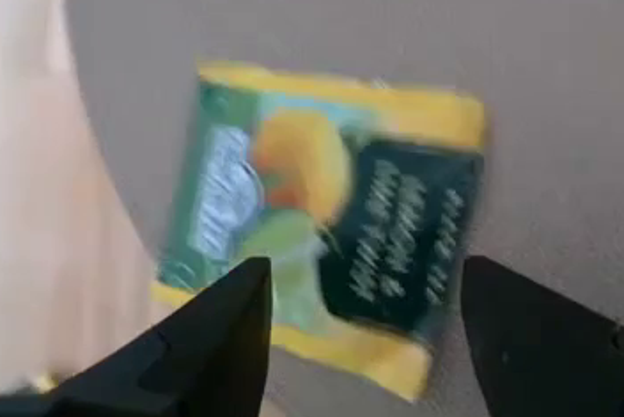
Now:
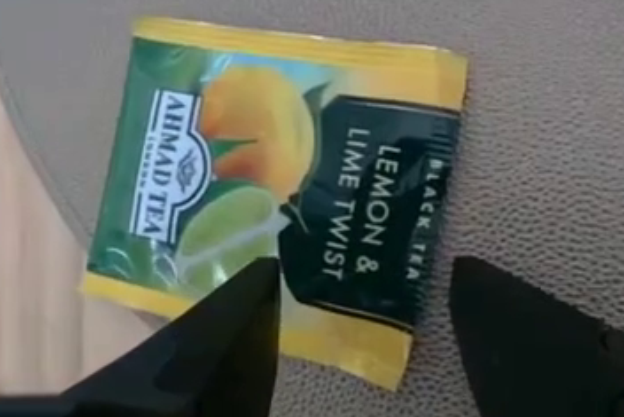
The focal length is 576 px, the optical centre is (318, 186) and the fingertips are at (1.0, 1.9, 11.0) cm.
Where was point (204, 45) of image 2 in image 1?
[259, 87]
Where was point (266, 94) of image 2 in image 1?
[311, 132]
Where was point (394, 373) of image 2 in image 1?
[414, 384]
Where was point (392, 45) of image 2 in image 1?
[420, 92]
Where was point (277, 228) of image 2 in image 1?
[316, 252]
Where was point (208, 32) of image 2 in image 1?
[263, 76]
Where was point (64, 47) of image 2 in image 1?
[145, 81]
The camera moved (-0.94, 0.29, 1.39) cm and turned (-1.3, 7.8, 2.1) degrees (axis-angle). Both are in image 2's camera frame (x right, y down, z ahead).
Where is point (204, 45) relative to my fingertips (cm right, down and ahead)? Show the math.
Match in image 1: (259, 87)
Lens distortion: small
Corrected for the turn = (259, 87) rotated by (1.3, -7.8, -2.1) degrees = (174, 75)
Shift in x = 174 − 204 = -30 px
Pixels from centre = 174 − 318 = -144 px
Depth = (focal length × move right − pixels from centre × move ahead) ÷ shift = (576 × (-0.94) − (-144) × 1.39) ÷ (-30) = (-541.44 − (-200.16)) ÷ (-30) = -341.28 ÷ (-30) = 11.4 cm
Right of the camera = (x − centre x) × depth ÷ focal length = (204 − 318) × 11.4 ÷ 576 = -2.3 cm
Down from the camera = (y − centre y) × depth ÷ focal length = (45 − 186) × 11.4 ÷ 576 = -2.8 cm
From the fingertips = (right, down, depth) − fingertips = (-2.3, -2.8, 11.4) − (1.0, 1.9, 11.0) = (-3.3, -4.7, 0.4) cm
If I closed now, would that point be between the fingertips? no
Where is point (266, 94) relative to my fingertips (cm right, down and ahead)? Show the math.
Match in image 1: (311, 132)
Lens distortion: small
Corrected for the turn = (311, 132) rotated by (1.3, -7.8, -2.1) degrees = (230, 120)
Shift in x = 230 − 266 = -36 px
Pixels from centre = 230 − 318 = -88 px
Depth = (focal length × move right − pixels from centre × move ahead) ÷ shift = (576 × (-0.94) − (-88) × 1.39) ÷ (-36) = (-541.44 − (-122.32)) ÷ (-36) = -419.12 ÷ (-36) = 11.6 cm
Right of the camera = (x − centre x) × depth ÷ focal length = (266 − 318) × 11.6 ÷ 576 = -1.0 cm
Down from the camera = (y − centre y) × depth ÷ focal length = (94 − 186) × 11.6 ÷ 576 = -1.9 cm
From the fingertips = (right, down, depth) − fingertips = (-1.0, -1.9, 11.6) − (1.0, 1.9, 11.0) = (-2.0, -3.8, 0.6) cm
If I closed now, would that point be between the fingertips? no
